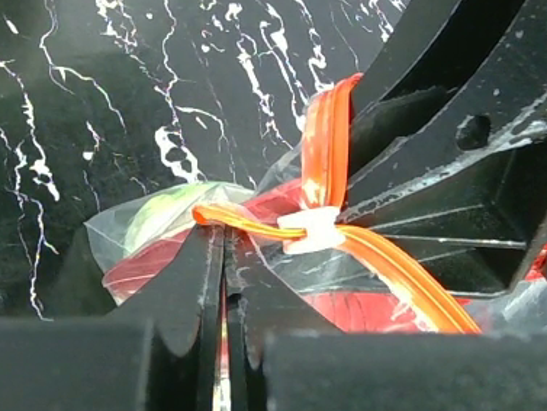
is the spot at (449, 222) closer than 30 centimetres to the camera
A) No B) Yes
B
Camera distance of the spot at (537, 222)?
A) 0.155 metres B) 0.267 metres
A
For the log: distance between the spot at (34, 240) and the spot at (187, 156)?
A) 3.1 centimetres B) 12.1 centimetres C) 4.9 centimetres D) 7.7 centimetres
B
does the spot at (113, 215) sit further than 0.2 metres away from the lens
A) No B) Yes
B
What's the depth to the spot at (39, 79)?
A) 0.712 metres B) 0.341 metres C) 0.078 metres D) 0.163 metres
B
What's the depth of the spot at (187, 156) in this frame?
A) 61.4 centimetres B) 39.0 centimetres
B
